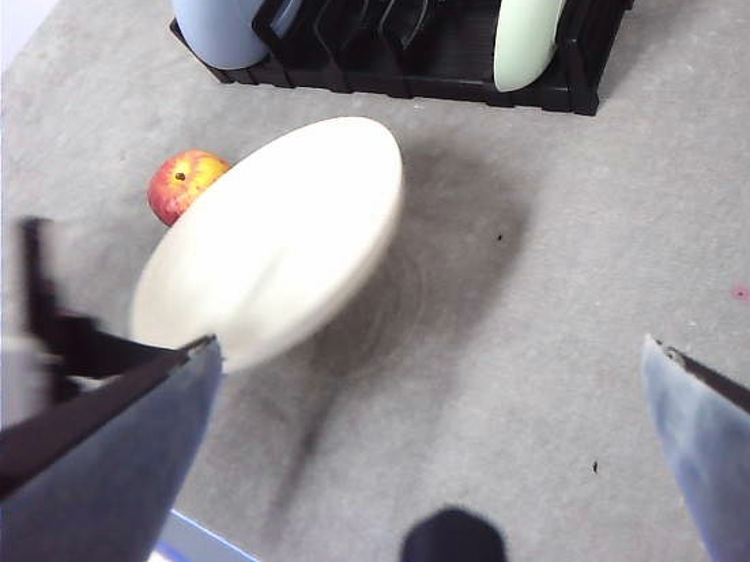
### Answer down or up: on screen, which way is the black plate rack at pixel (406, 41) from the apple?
Up

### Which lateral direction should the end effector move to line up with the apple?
Left

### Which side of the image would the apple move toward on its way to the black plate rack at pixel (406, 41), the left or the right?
Right

